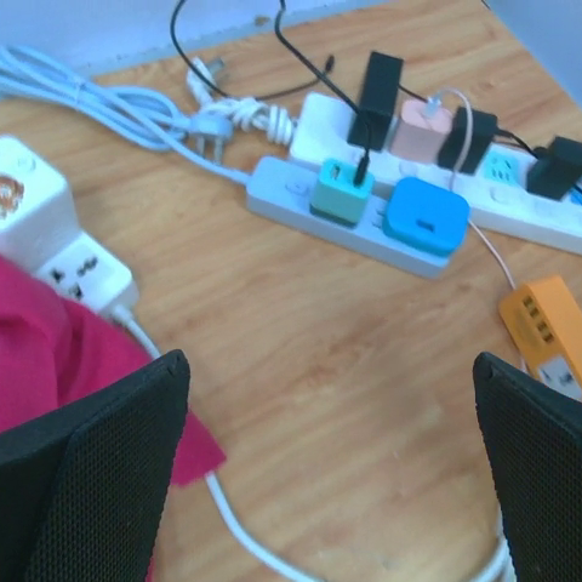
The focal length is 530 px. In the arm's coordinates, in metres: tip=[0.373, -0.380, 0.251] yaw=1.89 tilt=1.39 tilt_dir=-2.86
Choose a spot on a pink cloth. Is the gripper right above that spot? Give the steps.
Pink cloth: pixel (30, 352)
Spot straight below the gripper: (275, 492)
Offset right in the picture ≈ -0.139 m
Offset up in the picture ≈ 0.050 m
Picture right, in the arm's axes = (cos(yaw), sin(yaw)) = (cos(1.89), sin(1.89)) = (-0.314, 0.949)
Picture up, in the arm's axes = (-sin(yaw), cos(yaw)) = (-0.949, -0.314)
Move = offset right × picture right + offset up × picture up = -0.139 × (-0.314, 0.949) + 0.050 × (-0.949, -0.314) = (-0.004, -0.148) m
Target = tip + move = (0.373, -0.380) + (-0.004, -0.148) = (0.369, -0.528) m
Distance to move = √((-0.004)² + (-0.148)²) = 0.148 m
Lined up (within 0.02 m)? 0.148 ≥ 0.02, so no
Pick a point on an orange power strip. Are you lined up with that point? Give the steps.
Orange power strip: pixel (558, 342)
Spot straight below the gripper: (275, 492)
Offset right in the picture ≈ 0.196 m
Offset up in the picture ≈ 0.104 m
Picture right, in the arm's axes = (cos(yaw), sin(yaw)) = (cos(1.89), sin(1.89)) = (-0.314, 0.949)
Picture up, in the arm's axes = (-sin(yaw), cos(yaw)) = (-0.949, -0.314)
Move = offset right × picture right + offset up × picture up = 0.196 × (-0.314, 0.949) + 0.104 × (-0.949, -0.314) = (-0.160, 0.153) m
Target = tip + move = (0.373, -0.380) + (-0.160, 0.153) = (0.213, -0.227) m
Distance to move = √((-0.160)² + 0.153²) = 0.221 m
Lined up (within 0.02 m)? 0.221 ≥ 0.02, so no
